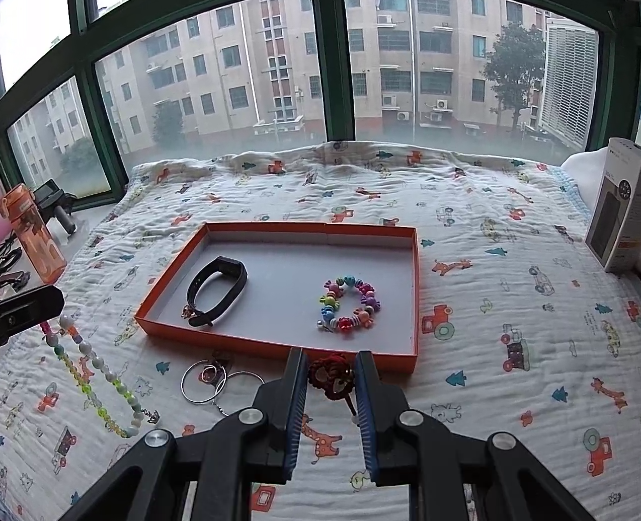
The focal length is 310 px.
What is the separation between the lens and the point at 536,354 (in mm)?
238

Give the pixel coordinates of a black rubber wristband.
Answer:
(217, 290)

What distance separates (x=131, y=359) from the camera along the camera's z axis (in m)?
0.291

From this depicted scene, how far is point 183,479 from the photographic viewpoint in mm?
60

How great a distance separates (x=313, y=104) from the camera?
572mm

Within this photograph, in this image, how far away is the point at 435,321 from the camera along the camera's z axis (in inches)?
11.55

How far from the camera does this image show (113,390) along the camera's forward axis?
10.13 inches

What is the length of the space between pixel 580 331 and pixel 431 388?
0.631 feet

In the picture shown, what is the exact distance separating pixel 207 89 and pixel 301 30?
238mm

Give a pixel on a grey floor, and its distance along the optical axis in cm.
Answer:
(408, 279), 34.4 cm

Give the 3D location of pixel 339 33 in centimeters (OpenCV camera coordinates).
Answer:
(3.2, -41.5, 45.3)

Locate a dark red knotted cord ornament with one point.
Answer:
[332, 372]

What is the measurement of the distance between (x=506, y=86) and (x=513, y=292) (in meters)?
0.457

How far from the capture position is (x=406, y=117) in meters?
0.560

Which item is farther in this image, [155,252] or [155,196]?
[155,196]

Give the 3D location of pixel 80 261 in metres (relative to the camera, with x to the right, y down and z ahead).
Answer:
(-0.469, -0.005, 0.470)

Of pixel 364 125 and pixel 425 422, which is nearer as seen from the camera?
pixel 425 422

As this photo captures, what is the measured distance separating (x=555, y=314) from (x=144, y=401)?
446 mm

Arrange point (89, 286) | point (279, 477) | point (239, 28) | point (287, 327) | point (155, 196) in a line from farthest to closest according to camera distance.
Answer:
point (155, 196), point (239, 28), point (89, 286), point (287, 327), point (279, 477)

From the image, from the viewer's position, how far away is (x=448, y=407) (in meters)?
0.219
